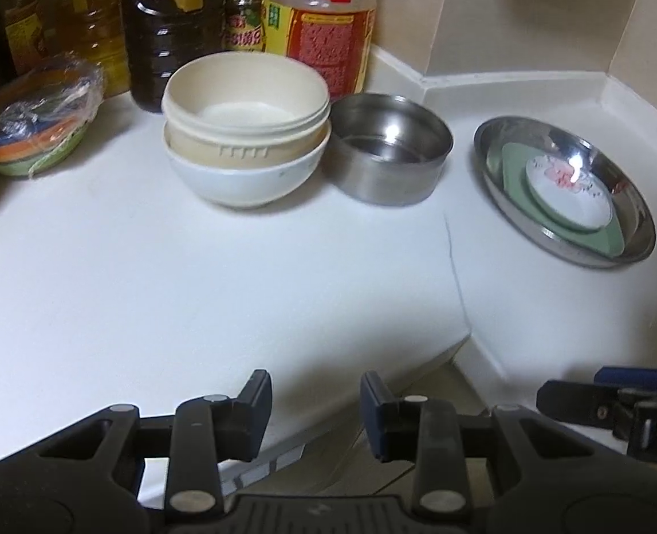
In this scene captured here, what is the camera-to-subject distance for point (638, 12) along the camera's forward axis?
48.1cm

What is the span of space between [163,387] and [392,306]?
158 mm

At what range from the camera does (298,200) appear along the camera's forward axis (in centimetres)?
34.4

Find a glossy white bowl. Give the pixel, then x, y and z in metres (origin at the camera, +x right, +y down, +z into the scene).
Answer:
(243, 183), at (-0.055, -0.055, 0.271)

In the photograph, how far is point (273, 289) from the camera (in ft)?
0.941

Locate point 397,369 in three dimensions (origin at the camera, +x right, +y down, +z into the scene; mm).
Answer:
(43, 64, 259)

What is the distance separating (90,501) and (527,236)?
37.6cm

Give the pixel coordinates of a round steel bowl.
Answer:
(389, 154)

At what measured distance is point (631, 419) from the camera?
12.3 cm

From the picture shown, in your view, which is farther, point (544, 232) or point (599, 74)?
point (599, 74)

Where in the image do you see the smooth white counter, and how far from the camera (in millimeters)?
(192, 280), 284 millimeters

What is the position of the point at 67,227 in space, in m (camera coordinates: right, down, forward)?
(-0.213, -0.033, 0.301)

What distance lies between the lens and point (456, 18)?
1.163ft

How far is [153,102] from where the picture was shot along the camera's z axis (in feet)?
1.313

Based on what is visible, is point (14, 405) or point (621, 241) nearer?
point (14, 405)

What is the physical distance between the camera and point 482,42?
39.8 centimetres

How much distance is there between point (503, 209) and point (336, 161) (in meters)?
0.152

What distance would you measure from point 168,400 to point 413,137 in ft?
1.020

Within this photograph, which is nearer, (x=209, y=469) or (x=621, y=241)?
(x=209, y=469)

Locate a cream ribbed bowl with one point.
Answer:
(246, 117)

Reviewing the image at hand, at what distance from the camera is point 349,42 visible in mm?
362
